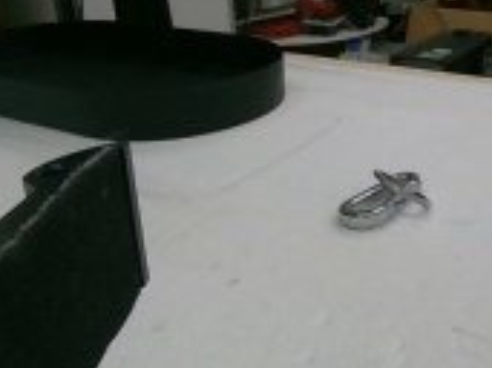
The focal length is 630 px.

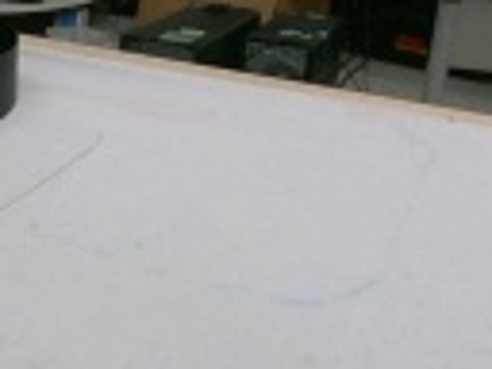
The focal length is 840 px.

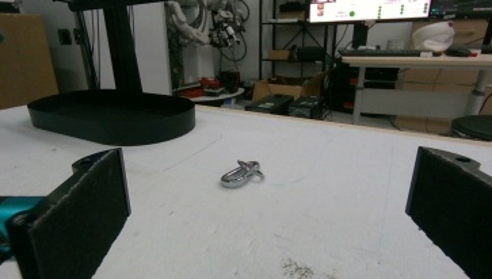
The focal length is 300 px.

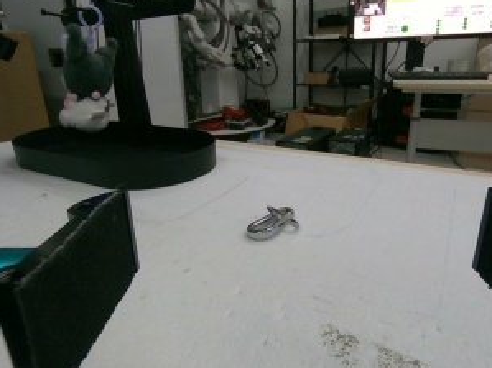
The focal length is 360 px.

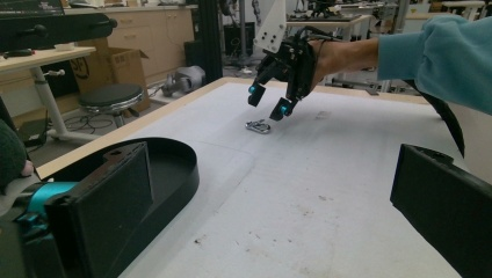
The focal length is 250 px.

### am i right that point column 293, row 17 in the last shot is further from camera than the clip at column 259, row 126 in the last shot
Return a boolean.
True

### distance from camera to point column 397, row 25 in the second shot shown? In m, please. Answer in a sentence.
It's roughly 2.863 meters from the lens.

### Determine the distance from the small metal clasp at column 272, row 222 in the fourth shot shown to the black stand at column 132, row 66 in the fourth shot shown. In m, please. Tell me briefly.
Just about 0.340 meters.

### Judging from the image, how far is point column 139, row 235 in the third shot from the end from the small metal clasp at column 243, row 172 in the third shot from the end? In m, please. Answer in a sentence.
The distance is about 0.113 meters.

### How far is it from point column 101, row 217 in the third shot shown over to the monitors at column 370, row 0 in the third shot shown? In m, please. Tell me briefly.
About 1.753 meters.

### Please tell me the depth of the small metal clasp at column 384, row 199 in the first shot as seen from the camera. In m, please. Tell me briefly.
0.274 meters or so.

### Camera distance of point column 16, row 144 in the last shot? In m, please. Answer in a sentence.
The camera is 0.208 meters from point column 16, row 144 in the last shot.

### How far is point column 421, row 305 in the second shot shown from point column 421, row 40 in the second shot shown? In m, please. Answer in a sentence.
I'd say 2.684 meters.

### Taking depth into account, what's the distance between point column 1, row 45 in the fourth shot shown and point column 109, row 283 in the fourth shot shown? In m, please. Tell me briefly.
About 0.411 meters.

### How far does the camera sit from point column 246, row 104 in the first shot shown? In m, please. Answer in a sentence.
I'd say 0.394 meters.

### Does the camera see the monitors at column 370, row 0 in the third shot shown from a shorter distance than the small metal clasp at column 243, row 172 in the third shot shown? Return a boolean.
False

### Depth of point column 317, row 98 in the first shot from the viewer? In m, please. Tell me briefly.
Depth: 0.430 meters.

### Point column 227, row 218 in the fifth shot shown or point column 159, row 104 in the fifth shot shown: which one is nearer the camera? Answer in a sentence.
Point column 227, row 218 in the fifth shot shown is closer to the camera.

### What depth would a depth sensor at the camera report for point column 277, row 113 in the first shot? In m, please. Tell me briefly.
Roughly 0.408 meters from the viewpoint.

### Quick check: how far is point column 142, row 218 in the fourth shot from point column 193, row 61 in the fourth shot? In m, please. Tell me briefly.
roughly 2.957 meters

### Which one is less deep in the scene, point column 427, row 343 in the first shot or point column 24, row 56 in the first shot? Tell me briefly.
Point column 427, row 343 in the first shot, I think.

